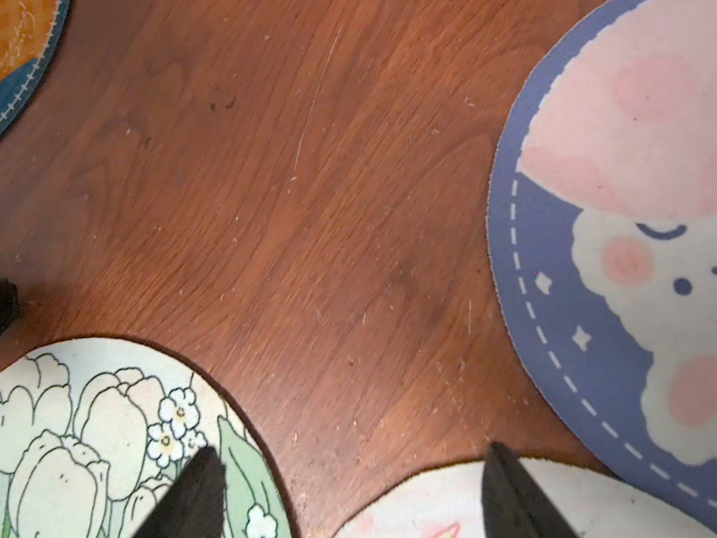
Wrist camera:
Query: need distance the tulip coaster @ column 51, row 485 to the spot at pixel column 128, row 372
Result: 5.1 centimetres
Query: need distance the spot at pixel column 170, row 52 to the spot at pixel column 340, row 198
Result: 10.4 centimetres
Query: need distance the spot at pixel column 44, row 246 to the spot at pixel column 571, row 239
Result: 21.7 centimetres
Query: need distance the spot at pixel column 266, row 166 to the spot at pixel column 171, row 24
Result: 8.3 centimetres
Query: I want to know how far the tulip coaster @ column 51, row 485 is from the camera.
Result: 20.0 centimetres
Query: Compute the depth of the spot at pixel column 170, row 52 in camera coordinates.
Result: 20.5 centimetres
